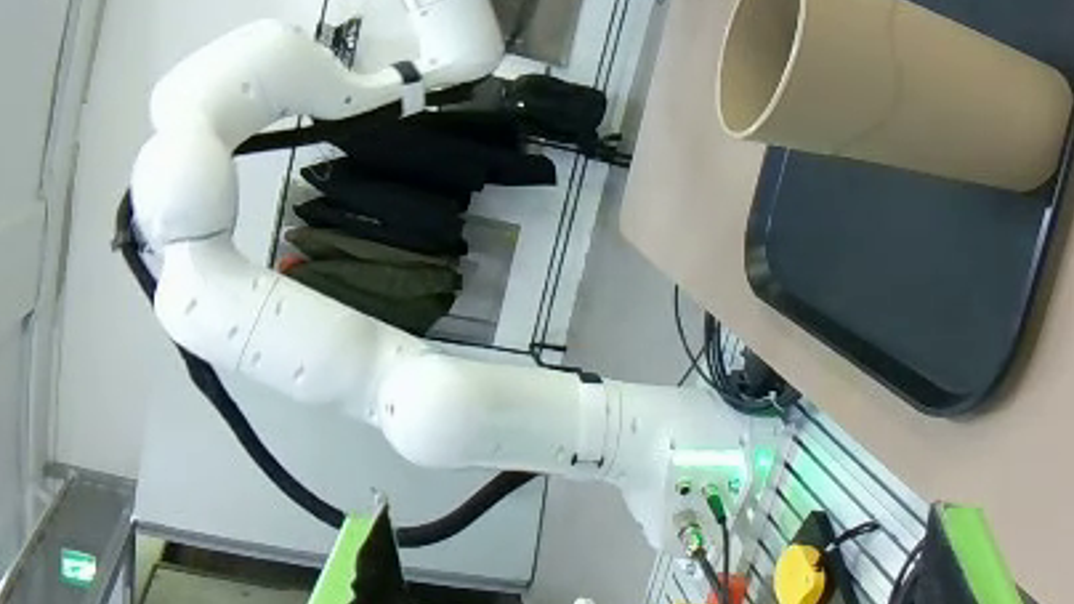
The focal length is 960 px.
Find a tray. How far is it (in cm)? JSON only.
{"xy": [913, 272], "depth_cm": 54.9}
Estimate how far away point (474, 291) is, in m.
4.370
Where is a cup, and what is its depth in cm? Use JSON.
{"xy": [836, 65], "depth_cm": 38.1}
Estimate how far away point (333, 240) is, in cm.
385.4
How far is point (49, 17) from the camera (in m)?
3.451
